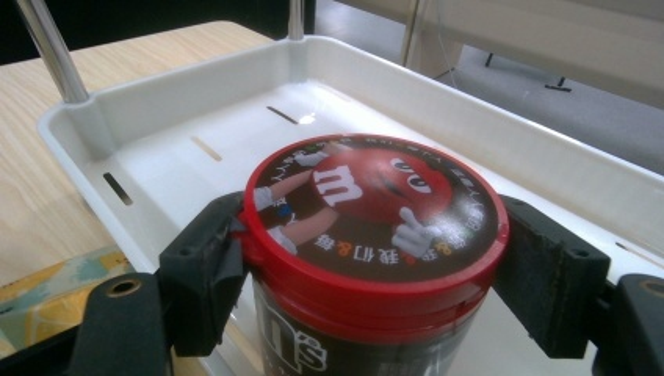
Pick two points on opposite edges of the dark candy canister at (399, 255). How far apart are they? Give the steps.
Actual span ≈ 5.4 cm
Edges: (245, 255), (500, 255)
Apparent span = 500 − 245 = 255 px
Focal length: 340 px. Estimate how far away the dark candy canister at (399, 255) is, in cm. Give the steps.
Distance = focal length × actual span / apparent span = 340 × 5.4 / 255 = 7.2 cm
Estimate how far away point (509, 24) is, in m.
1.23
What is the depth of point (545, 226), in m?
0.08
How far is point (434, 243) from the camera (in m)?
0.07
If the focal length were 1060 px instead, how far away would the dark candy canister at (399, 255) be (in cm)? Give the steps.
Distance = focal length × actual span / apparent span = 1060 × 5.4 / 255 = 22.4 cm
